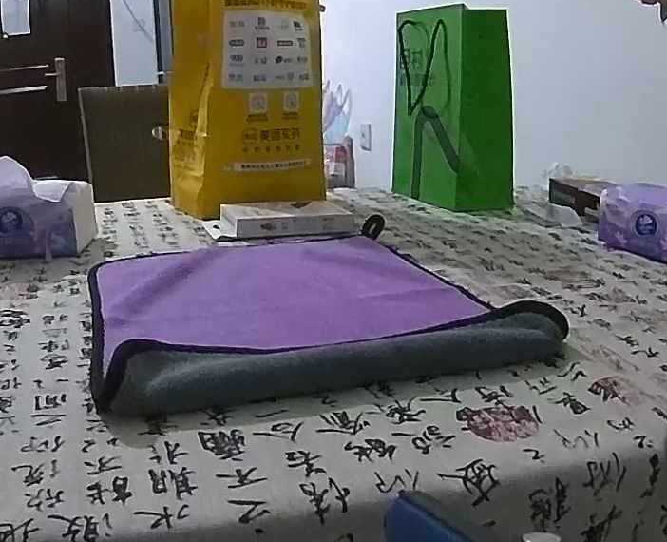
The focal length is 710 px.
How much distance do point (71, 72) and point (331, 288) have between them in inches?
179.52

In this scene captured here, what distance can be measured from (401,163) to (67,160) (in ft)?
13.489

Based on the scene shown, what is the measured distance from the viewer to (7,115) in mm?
4496

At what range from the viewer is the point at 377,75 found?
7.384 ft

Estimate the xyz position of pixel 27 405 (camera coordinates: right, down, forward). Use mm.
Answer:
(-166, 74, 359)

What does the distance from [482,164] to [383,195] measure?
6.82 inches

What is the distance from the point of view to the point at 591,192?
35.97 inches

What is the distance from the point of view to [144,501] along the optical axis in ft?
0.918

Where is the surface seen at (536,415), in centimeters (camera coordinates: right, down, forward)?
(11.3, 7.5, 37.1)

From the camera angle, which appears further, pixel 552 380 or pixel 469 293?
pixel 469 293

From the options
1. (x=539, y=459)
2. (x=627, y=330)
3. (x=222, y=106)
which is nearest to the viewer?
(x=539, y=459)

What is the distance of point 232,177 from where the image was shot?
84.6cm

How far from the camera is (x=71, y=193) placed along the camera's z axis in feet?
2.241

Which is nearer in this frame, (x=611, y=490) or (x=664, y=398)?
(x=611, y=490)

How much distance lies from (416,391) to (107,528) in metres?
0.196

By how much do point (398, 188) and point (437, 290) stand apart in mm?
507

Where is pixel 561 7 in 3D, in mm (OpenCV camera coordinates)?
(466, -509, 1279)

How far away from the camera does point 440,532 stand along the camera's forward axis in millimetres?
120

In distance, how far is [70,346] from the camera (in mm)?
446

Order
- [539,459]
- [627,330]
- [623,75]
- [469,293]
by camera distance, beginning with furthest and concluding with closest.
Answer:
[623,75] → [469,293] → [627,330] → [539,459]

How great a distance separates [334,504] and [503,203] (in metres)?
0.729

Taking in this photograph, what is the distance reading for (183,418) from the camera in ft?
1.165

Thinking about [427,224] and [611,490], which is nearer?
[611,490]
